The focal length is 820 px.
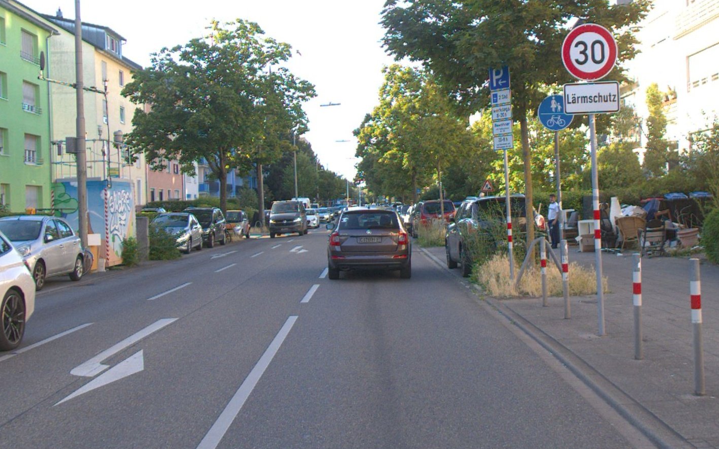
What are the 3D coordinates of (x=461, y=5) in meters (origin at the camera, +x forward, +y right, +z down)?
(15.80, 1.99, -4.07)

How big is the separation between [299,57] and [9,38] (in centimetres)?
1541

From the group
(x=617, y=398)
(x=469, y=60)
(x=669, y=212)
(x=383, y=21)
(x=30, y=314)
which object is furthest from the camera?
(x=669, y=212)

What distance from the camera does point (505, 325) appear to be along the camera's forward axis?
9.92m

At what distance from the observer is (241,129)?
134 feet

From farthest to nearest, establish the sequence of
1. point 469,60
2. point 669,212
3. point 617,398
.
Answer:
point 669,212 > point 469,60 > point 617,398

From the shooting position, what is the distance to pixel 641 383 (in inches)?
259

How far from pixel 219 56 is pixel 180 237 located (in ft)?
43.2

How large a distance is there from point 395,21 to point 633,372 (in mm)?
8384

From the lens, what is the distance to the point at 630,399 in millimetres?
6125

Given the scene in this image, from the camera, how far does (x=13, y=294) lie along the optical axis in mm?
9263

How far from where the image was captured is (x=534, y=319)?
33.4ft

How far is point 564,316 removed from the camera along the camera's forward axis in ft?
34.2

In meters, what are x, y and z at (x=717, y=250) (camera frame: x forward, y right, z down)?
(16.18, 7.12, 0.49)

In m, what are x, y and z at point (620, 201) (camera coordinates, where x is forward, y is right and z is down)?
(23.99, 7.69, -0.63)

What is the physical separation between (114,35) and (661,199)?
50.0 metres

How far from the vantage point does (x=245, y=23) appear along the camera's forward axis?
40610 mm

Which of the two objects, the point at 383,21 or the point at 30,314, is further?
the point at 383,21

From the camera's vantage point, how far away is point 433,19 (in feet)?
46.4

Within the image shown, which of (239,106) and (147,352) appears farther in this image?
(239,106)

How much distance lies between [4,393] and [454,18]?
9.36 m

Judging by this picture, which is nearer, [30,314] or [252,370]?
[252,370]

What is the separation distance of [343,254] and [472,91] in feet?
13.2
